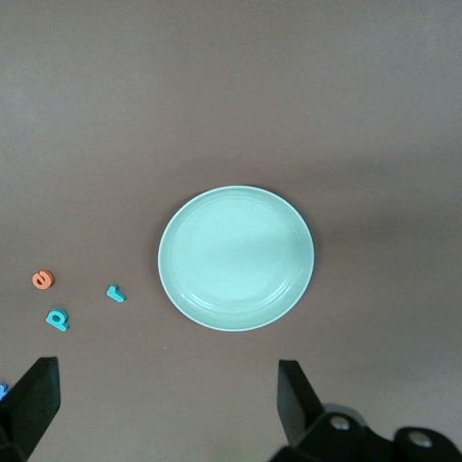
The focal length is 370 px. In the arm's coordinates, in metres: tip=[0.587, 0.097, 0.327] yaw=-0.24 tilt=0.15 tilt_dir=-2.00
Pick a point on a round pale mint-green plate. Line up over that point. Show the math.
Round pale mint-green plate: at (236, 252)
Spot straight below the gripper: (192, 213)
Offset right in the image ≈ 0.057 m
Offset up in the image ≈ -0.055 m
Image right, in the arm's axes = (cos(yaw), sin(yaw)) = (cos(-0.24), sin(-0.24)) = (0.971, -0.238)
Image up, in the arm's axes = (-sin(yaw), cos(yaw)) = (0.238, 0.971)
Move = offset right × image right + offset up × image up = 0.057 × (0.971, -0.238) + (-0.055) × (0.238, 0.971) = (0.042, -0.067) m
New position = tip + move = (0.587, 0.097) + (0.042, -0.067) = (0.629, 0.030) m
Length of the move = √(0.042² + (-0.067)²) = 0.079 m
Lined up before the move (within 0.02 m)? 0.079 ≥ 0.02, so no
